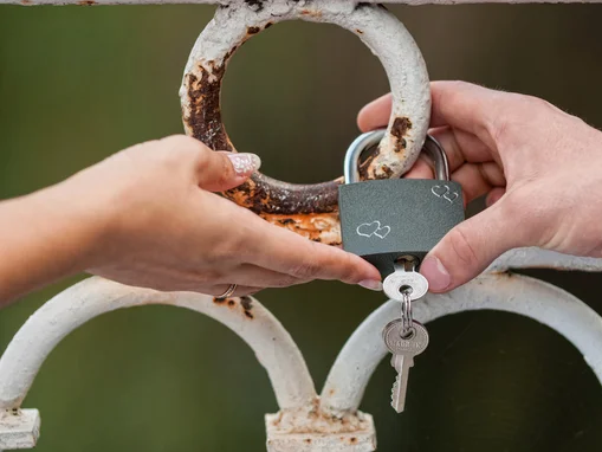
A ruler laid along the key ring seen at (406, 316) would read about 0.8 inches.
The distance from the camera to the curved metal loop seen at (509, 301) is 29.2 inches.
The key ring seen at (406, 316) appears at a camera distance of 27.0 inches.
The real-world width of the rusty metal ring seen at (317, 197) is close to 4.8 inches.
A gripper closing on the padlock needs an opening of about 2.5 inches.
